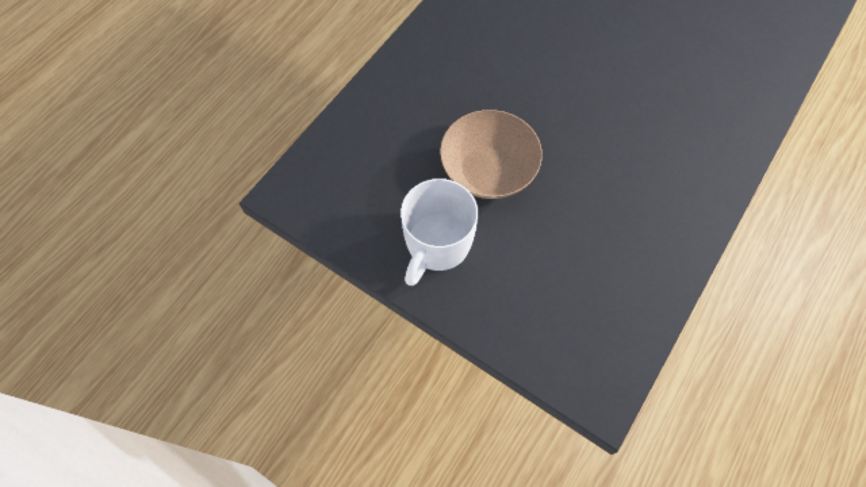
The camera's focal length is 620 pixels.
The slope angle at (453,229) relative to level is 1 degree.
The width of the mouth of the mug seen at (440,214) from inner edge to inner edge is 3.1 inches.
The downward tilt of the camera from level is 66 degrees.
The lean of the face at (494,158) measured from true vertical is 90 degrees.
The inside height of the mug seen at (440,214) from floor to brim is 2.9 inches.
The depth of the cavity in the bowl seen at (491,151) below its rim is 1.5 inches.
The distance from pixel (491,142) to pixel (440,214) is 4.7 inches.
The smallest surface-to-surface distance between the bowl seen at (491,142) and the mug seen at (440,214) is 0.6 inches.
